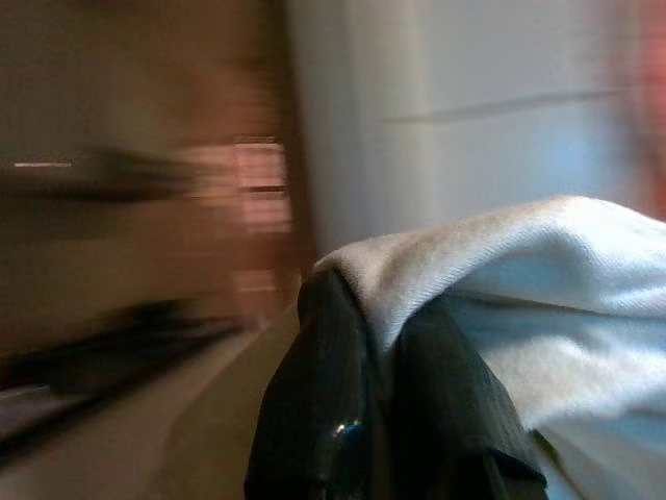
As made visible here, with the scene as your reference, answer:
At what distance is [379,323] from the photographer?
0.239 ft

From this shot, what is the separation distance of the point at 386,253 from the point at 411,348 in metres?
0.02

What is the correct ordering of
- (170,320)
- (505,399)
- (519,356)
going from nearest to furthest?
1. (505,399)
2. (519,356)
3. (170,320)

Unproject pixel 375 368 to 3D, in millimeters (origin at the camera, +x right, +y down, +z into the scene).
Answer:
(7, 20, 73)

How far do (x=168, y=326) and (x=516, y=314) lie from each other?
90.1 centimetres

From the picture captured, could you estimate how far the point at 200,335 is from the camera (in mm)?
869

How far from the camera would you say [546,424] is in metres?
0.08

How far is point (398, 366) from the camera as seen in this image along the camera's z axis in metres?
0.07

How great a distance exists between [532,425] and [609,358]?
20 mm

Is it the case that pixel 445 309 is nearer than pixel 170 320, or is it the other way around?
pixel 445 309

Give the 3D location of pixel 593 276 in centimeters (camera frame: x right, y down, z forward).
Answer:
(4.8, 0.5, 7.8)

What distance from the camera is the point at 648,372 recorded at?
80mm

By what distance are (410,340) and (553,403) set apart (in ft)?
0.10

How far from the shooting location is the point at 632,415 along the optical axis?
8.1 centimetres

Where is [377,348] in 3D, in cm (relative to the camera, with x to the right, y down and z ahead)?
(0.7, 1.7, 7.4)

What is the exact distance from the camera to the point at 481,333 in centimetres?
8.7

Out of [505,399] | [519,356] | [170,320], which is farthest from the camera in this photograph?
[170,320]

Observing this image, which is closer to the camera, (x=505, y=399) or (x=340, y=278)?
(x=505, y=399)

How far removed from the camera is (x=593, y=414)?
7.7 cm

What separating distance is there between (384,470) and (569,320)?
4.7 centimetres

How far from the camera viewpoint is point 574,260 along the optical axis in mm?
77

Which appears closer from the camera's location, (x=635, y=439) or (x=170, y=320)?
(x=635, y=439)
